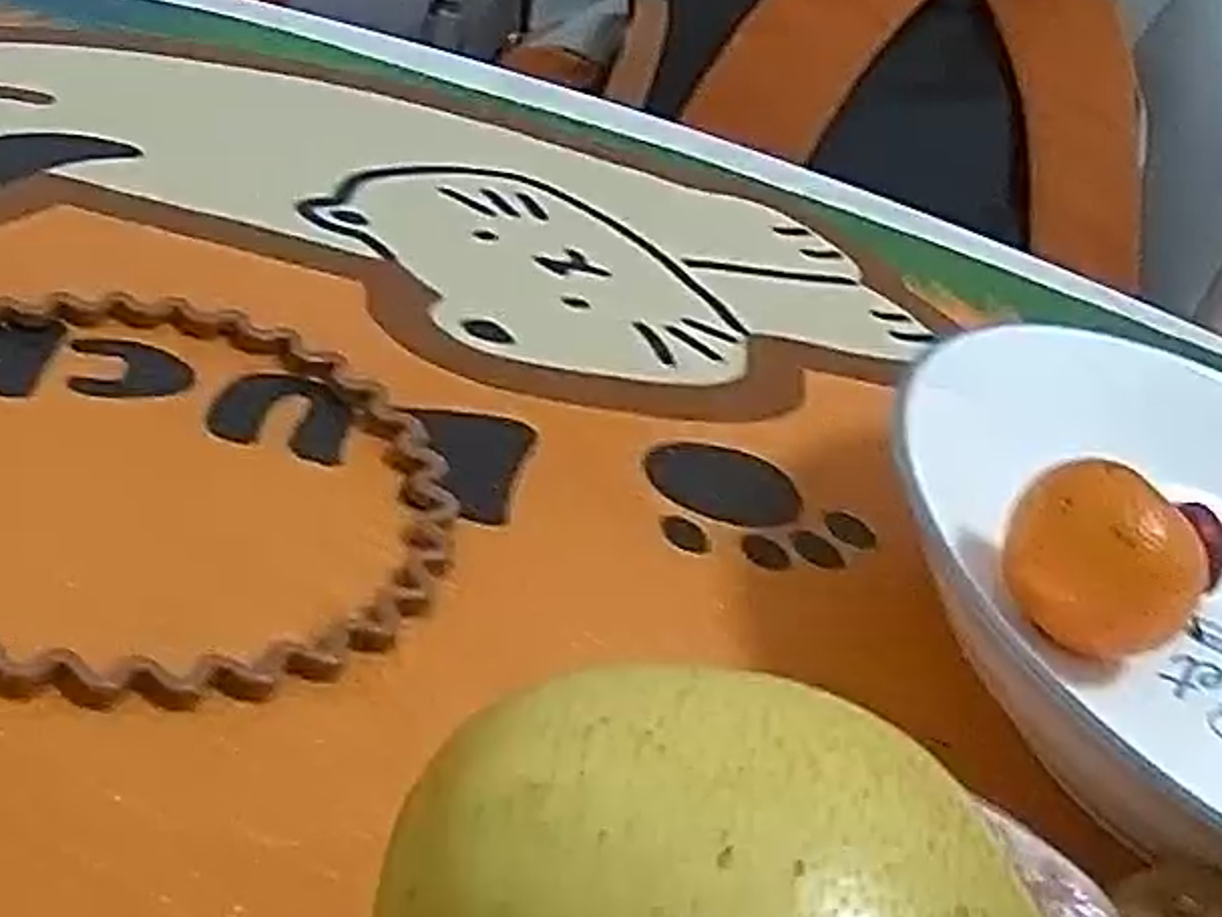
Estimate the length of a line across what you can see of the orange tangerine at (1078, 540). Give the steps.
Actual size ≈ 4.3 cm
Opposite edges: (1027, 488), (1174, 636)
Apparent size = √((1174 − 1027)² + (636 − 488)²) = 209 px
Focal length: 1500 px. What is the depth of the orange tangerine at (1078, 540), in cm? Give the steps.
Distance = focal length × actual size ÷ apparent size = 1500 × 4.3 ÷ 209 = 30.9 cm
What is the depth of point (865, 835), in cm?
12.4
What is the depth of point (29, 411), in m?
0.27
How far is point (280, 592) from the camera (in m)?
0.25
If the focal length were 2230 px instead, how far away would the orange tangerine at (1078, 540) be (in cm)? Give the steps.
Distance = focal length × actual size ÷ apparent size = 2230 × 4.3 ÷ 209 = 45.9 cm
